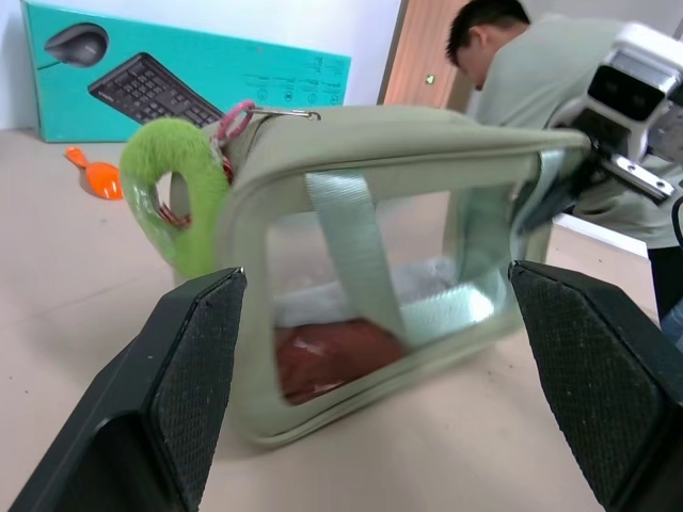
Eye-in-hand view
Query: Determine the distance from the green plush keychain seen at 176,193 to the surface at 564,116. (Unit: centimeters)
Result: ~27.9 centimeters
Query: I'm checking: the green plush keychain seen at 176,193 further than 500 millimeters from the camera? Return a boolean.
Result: False
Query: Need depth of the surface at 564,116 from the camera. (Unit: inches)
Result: ~12.2 inches
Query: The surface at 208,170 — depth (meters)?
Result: ~0.189 meters
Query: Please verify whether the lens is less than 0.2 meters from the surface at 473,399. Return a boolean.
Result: False
